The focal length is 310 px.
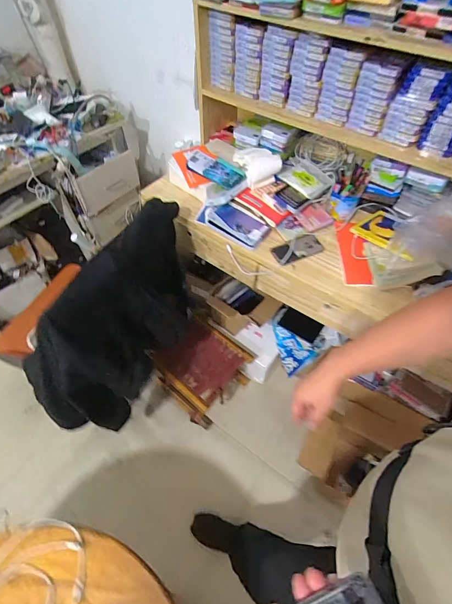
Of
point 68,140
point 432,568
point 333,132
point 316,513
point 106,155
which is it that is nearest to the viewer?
point 432,568

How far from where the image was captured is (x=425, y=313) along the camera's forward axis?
0.41 meters

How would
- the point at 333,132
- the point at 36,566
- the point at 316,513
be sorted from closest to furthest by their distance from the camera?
the point at 36,566 → the point at 333,132 → the point at 316,513

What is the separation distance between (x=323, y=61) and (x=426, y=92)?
0.941 feet

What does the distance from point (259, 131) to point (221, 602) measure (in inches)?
59.80

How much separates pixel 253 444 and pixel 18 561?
82.4 centimetres

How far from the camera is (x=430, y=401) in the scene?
3.575ft

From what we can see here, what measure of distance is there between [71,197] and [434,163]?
4.447 ft

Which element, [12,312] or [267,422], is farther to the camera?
[12,312]

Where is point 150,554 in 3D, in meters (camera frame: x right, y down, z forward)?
(-0.248, 0.832, 1.016)

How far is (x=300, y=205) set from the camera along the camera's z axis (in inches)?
38.18

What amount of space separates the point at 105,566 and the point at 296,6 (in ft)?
4.55

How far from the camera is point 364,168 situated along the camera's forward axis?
0.93m

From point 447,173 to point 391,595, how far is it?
968 millimetres

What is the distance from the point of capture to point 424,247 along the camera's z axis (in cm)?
84.6

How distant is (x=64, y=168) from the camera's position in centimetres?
121.5

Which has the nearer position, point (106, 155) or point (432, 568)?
point (432, 568)

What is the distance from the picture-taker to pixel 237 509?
1.14 metres

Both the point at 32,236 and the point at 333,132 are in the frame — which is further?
the point at 32,236

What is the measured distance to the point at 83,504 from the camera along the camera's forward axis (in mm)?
1129

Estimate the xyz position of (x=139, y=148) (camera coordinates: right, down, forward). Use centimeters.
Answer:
(-43.5, -76.7, 153.2)

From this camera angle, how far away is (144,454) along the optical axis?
1.24 meters

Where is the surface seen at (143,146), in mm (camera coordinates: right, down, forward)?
(-417, -784, 1537)
